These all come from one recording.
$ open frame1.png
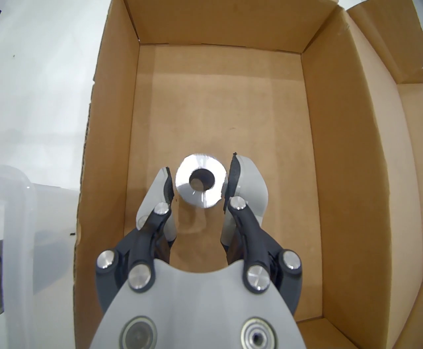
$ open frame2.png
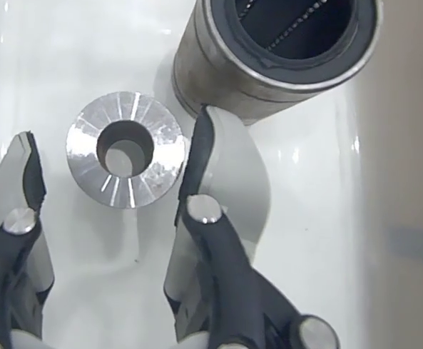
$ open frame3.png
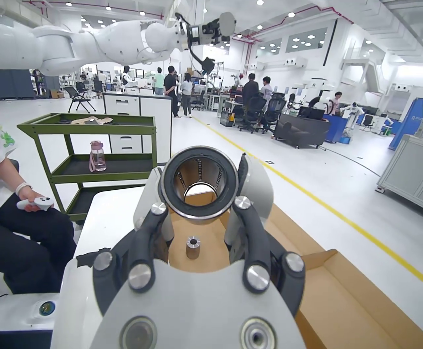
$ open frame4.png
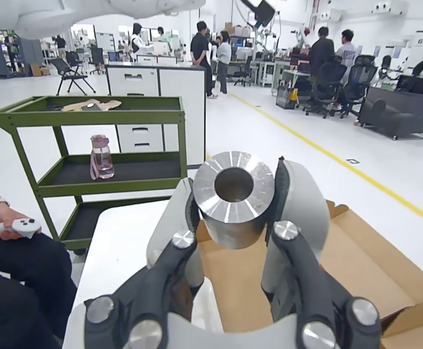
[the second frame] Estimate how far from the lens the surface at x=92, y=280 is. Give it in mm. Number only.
149
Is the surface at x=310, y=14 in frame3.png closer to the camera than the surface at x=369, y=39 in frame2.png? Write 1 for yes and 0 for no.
0
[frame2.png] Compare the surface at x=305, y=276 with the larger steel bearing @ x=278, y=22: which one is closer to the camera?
larger steel bearing @ x=278, y=22
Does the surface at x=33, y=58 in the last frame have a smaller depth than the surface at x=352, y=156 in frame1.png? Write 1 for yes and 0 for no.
0
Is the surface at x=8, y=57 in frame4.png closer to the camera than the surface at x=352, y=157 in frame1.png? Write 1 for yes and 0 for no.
0
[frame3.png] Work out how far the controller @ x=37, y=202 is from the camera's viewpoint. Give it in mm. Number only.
571
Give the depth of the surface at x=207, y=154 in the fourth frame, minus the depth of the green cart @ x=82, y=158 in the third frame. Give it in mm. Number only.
1174
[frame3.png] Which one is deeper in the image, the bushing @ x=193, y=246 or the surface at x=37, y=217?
surface at x=37, y=217
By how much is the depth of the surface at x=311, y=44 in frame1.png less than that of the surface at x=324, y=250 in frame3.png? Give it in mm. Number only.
286
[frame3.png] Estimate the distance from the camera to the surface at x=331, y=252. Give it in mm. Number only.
417
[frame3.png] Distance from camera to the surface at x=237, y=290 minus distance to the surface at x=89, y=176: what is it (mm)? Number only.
-904
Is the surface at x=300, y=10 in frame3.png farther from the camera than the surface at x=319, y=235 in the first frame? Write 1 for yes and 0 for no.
1
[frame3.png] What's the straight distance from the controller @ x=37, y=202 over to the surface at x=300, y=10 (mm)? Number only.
6325
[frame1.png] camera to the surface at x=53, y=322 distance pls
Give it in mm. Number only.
133
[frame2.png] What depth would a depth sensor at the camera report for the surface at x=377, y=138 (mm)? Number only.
166
